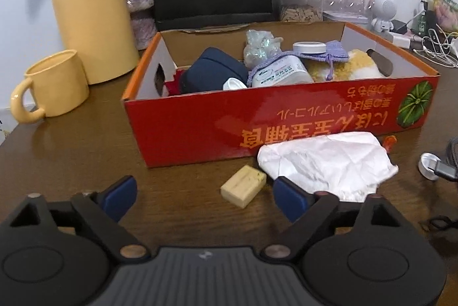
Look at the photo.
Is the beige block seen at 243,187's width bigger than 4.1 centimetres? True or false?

False.

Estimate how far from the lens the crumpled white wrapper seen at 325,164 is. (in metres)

0.170

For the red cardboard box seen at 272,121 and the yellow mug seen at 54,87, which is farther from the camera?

yellow mug

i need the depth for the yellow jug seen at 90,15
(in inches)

13.5

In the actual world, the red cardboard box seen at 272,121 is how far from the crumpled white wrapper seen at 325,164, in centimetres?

5.5

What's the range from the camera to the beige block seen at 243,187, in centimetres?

17.6

